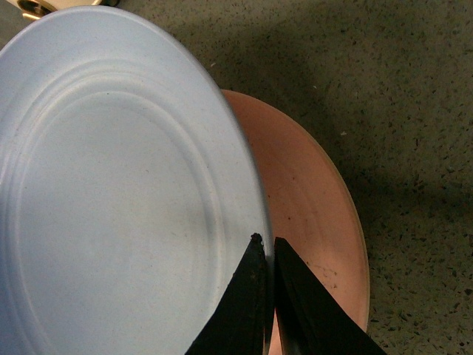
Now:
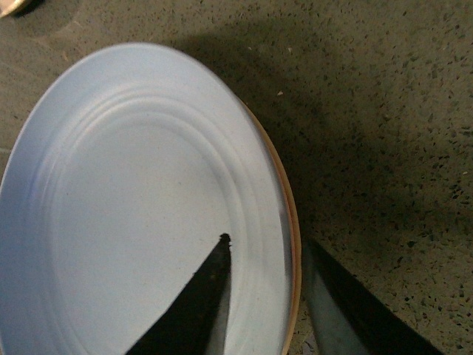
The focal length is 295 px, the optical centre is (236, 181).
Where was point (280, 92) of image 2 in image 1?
[343, 133]
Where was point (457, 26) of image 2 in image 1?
out of view
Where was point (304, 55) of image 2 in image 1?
[369, 100]
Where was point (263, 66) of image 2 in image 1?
[328, 105]
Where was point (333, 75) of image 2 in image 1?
[398, 123]
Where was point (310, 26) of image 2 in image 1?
[377, 75]
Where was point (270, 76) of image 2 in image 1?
[334, 116]
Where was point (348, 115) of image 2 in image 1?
[411, 163]
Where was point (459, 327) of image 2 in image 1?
out of view
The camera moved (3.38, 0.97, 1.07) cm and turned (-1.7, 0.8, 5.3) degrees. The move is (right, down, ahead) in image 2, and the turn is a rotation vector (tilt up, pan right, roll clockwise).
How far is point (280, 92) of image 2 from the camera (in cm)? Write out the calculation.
Match in image 1: (343, 133)
Lens distortion: small
With the camera's turn undone = (343, 133) rotated by (1.7, -0.8, -5.3) degrees = (334, 115)
Disparity in x = 334 - 280 = 54 px
Pixels from centre = 334 - 236 = 98 px
Depth = (focal length * move right - pixels from centre * move ahead) / disparity = (295 * 3.38 - 98 * 1.07) / 54 = (997.1 - 104.86) / 54 = 892.24 / 54 = 16.5 cm
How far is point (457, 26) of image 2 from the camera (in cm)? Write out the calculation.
Match in image 1: out of view, so can't triangulate
Depth by eye ~ 12.7 cm
